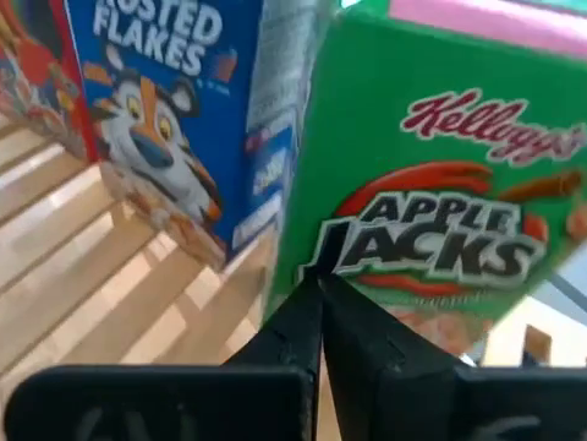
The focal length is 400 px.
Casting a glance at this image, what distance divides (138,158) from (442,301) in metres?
0.116

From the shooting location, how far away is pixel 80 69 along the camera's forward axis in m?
0.147

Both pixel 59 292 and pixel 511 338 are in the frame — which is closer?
pixel 59 292

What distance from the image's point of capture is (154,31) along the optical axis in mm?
107

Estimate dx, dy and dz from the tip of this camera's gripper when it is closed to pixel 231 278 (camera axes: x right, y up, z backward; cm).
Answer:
(-3.5, -0.6, -6.1)

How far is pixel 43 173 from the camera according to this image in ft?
0.612

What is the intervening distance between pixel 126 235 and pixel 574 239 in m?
0.162

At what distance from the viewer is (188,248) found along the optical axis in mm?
168

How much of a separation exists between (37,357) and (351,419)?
12.0 centimetres

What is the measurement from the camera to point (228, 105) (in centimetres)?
10.8

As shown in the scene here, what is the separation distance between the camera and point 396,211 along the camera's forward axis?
87mm

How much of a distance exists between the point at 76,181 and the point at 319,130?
0.156 metres

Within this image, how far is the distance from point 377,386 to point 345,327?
1.8cm

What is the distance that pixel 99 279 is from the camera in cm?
16.0

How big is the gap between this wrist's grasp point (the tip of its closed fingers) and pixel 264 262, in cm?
7.3

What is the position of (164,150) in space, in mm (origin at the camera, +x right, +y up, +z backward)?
(-44, 24, -135)

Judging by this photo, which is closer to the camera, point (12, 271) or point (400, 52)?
point (400, 52)

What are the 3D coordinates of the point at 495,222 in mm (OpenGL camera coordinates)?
(44, 0, -88)

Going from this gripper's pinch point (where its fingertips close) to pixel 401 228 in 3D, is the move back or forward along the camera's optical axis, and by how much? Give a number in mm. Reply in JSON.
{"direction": "back", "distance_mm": 19}

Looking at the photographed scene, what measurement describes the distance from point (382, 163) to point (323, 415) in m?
0.107

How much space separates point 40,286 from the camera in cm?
15.4

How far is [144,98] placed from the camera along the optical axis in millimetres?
126

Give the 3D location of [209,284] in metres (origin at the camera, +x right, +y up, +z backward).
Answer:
(-0.036, -0.027, -0.167)

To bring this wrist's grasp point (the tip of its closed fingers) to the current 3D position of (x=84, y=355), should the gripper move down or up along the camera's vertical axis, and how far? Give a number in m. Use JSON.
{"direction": "down", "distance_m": 0.030}

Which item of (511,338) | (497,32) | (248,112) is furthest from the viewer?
(511,338)

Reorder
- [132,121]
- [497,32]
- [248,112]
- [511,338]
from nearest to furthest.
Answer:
1. [497,32]
2. [248,112]
3. [132,121]
4. [511,338]
